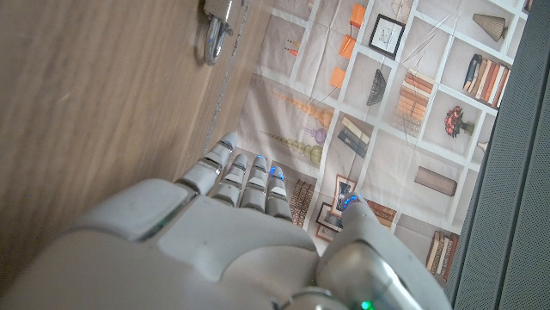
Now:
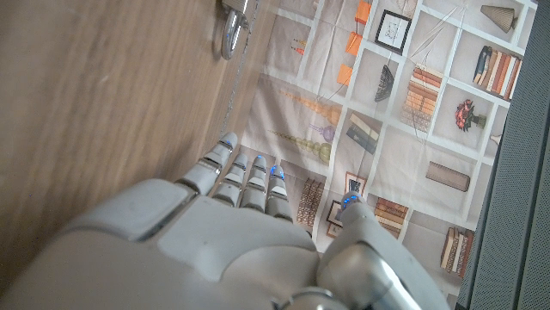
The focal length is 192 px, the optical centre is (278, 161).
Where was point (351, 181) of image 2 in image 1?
[341, 183]
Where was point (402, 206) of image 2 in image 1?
[391, 209]
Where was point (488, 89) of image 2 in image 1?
[477, 97]
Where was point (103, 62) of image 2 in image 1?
[62, 81]
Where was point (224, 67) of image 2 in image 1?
[209, 72]
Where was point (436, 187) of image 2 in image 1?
[423, 191]
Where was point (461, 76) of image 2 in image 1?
[452, 83]
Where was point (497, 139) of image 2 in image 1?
[483, 145]
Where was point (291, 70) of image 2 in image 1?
[284, 71]
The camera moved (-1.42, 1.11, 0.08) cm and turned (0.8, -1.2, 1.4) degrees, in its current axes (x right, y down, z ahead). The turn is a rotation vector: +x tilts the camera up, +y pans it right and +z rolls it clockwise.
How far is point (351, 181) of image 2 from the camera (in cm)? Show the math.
In image 1: (341, 183)
Lens distortion: small
With the camera's turn undone = (341, 183) rotated by (-0.8, 1.2, -1.4) degrees = (346, 184)
Parallax in x = 346 - 351 = -5 px, too small to triangulate
Depth by eye ≈ 60.9 cm
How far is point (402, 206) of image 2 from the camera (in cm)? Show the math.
In image 1: (391, 209)
Lens distortion: small
With the camera's turn undone = (391, 209) rotated by (-0.8, 1.2, -1.4) degrees = (398, 210)
Parallax in x = 398 - 402 = -4 px, too small to triangulate
Depth by eye ≈ 62.1 cm
